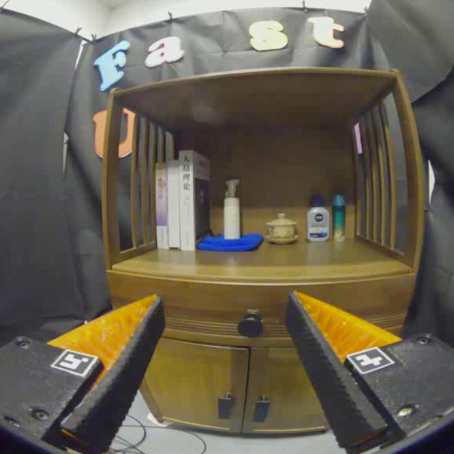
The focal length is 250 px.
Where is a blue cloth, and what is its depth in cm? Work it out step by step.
Location: (231, 243)
Endpoints: (198, 244), (261, 242)
Size in pixels = √((261 - 198)² + (244 - 242)²) = 63 px
Real size ≈ 15.3 cm
Depth = focal length × real size / size in pixels = 250 × 15.3 / 63 = 60.7 cm
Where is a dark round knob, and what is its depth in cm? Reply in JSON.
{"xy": [250, 322], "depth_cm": 31.3}
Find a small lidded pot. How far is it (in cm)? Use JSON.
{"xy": [281, 228], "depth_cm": 63.1}
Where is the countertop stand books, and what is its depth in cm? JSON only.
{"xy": [184, 202], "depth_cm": 60.0}
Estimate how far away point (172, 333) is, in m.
0.38
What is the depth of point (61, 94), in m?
1.08
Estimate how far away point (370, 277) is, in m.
0.33
